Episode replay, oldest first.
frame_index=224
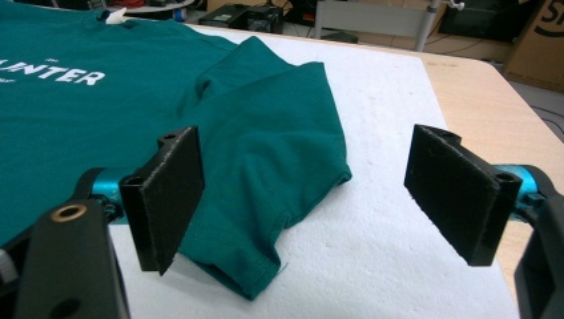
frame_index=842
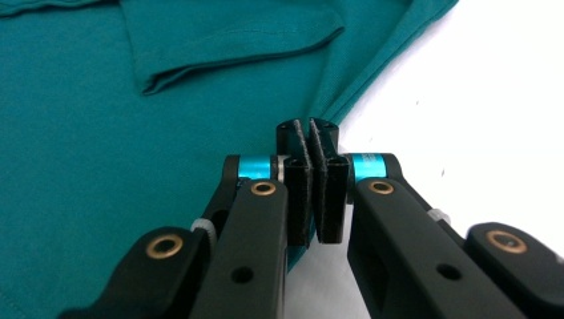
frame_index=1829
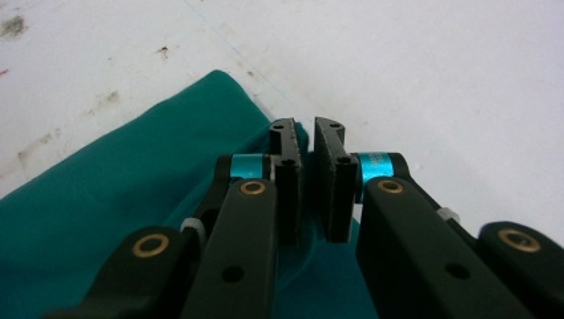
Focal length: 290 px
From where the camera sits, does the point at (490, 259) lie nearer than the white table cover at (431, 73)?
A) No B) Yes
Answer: B
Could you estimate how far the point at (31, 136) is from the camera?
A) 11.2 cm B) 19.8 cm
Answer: B
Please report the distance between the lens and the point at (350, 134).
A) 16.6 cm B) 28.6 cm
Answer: A
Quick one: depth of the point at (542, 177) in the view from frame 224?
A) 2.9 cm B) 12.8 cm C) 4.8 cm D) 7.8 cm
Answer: D
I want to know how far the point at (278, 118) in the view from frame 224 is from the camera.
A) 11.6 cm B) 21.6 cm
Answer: B
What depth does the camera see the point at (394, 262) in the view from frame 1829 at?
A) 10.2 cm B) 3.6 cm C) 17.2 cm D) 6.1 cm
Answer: D
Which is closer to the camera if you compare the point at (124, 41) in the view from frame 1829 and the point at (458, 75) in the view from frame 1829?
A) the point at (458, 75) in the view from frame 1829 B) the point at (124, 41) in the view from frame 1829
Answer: A
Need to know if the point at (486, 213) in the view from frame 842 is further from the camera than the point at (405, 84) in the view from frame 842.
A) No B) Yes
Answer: A
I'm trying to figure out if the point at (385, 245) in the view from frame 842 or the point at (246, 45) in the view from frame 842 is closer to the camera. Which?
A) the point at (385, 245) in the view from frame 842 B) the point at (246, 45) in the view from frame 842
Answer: A
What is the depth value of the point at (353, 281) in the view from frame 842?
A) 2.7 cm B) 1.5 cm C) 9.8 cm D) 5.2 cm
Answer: C
